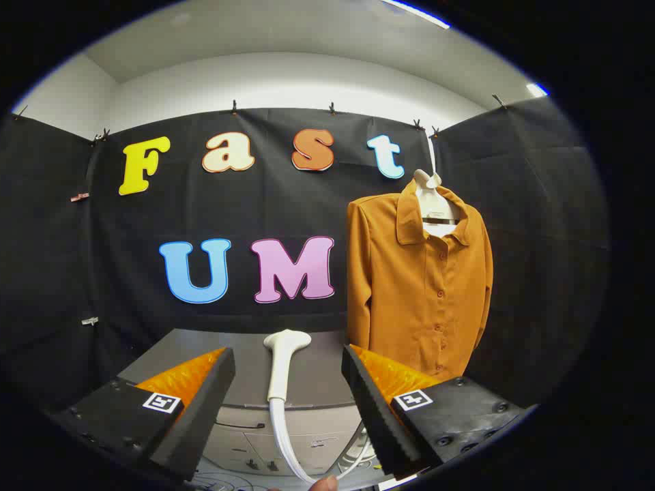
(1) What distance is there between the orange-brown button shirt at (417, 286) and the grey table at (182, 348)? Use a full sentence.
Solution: The distance of the orange-brown button shirt at (417, 286) from the grey table at (182, 348) is about 24.2 inches.
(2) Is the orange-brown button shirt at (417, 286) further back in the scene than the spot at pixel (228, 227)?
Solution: no
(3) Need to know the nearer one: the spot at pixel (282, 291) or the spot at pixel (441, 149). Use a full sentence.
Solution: Comparing how far the spot at pixel (282, 291) and the spot at pixel (441, 149) are from the camera, the nearer is the spot at pixel (282, 291).
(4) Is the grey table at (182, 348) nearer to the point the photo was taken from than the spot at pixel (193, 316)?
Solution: yes
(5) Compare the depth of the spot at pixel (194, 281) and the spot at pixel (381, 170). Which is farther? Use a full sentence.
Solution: Depth comparison of the spot at pixel (194, 281) and the spot at pixel (381, 170): the farther is the spot at pixel (381, 170).
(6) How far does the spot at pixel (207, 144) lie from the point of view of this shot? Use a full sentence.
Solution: By my estimate, the spot at pixel (207, 144) is 32.2 inches from the camera.
